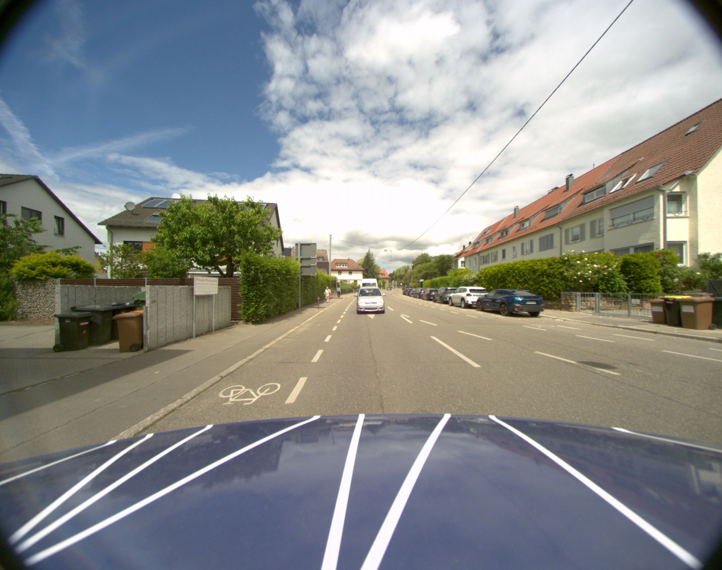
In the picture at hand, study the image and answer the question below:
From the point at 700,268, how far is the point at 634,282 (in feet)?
13.6

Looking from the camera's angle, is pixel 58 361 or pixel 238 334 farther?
pixel 238 334

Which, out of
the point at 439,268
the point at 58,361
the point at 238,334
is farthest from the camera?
the point at 439,268

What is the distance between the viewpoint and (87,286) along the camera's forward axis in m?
10.8

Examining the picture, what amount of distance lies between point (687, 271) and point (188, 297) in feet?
83.2

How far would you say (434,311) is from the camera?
1692 centimetres

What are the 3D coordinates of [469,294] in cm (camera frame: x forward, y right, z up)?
(1819, 768, -44)

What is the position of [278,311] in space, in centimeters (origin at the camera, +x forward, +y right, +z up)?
(1322, -436, -125)

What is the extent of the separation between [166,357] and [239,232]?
243 inches

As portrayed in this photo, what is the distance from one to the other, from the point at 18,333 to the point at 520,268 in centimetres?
2565

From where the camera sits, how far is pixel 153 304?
647 centimetres

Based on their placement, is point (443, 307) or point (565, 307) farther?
point (443, 307)

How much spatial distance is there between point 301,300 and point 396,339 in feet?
36.4

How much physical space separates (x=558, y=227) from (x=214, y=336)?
30841 millimetres

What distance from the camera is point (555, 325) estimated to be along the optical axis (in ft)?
37.3

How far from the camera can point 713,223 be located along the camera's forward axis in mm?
14401

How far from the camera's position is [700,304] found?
821 cm

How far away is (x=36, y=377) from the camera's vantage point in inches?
190

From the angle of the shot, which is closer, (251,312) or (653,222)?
(251,312)

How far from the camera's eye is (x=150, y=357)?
619 centimetres

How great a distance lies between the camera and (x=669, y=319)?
925 centimetres

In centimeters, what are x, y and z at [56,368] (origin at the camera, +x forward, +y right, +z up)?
(533, -642, -170)

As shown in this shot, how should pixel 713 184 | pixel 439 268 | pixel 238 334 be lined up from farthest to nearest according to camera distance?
pixel 439 268
pixel 713 184
pixel 238 334
